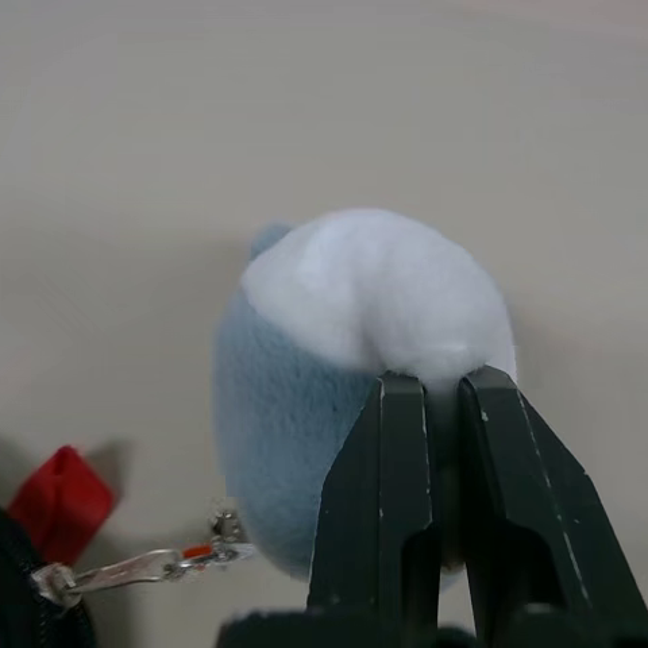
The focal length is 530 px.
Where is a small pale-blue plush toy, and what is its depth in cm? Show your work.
Position in the image: (351, 296)
Edges: (221, 466), (454, 243)
Apparent size = sqrt((454 - 221)**2 + (466 - 243)**2) = 323 px
True size ~ 6.4 cm
Depth = focal length * true size / apparent size = 530 * 6.4 / 323 = 10.5 cm
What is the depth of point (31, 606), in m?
0.127
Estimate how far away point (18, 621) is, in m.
0.124
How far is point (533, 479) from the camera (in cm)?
6.5
